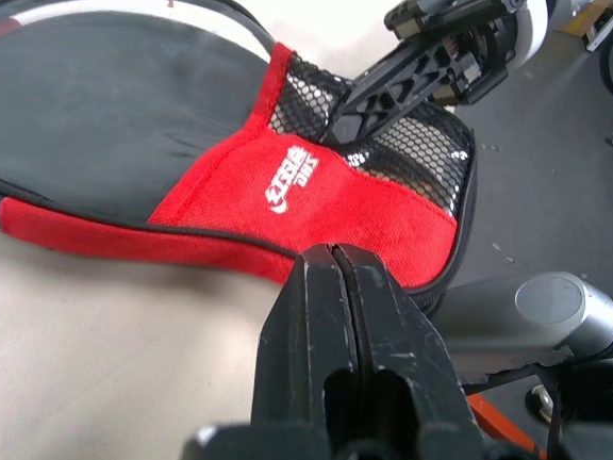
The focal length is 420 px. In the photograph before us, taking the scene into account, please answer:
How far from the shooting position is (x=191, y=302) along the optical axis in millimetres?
167

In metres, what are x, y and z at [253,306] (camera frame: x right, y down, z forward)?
(-0.022, 0.032, 0.174)

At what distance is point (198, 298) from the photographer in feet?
0.56

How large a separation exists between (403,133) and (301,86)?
0.175 ft

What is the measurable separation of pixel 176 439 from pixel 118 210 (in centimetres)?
8.6

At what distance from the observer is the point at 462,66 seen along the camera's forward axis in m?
0.20

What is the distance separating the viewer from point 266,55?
23.4cm

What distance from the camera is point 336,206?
0.18 meters

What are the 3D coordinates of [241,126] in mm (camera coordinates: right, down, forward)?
(-32, -50, 201)

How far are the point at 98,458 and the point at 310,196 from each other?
118 mm

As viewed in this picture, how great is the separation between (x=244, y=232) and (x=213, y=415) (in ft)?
0.21

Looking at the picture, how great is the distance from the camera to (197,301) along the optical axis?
0.552 ft

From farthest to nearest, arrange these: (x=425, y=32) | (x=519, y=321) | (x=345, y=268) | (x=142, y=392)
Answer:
(x=519, y=321), (x=425, y=32), (x=142, y=392), (x=345, y=268)

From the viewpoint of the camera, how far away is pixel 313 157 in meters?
0.19

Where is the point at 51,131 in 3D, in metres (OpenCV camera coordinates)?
(-0.110, -0.042, 0.175)

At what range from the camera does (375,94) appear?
191mm

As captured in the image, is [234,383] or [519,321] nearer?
[234,383]

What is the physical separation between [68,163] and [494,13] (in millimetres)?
187

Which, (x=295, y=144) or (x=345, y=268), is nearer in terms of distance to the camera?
(x=345, y=268)

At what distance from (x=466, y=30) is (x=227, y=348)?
170 mm

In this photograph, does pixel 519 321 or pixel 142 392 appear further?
pixel 519 321

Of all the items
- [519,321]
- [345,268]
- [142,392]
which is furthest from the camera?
[519,321]

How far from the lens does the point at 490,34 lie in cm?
18.6
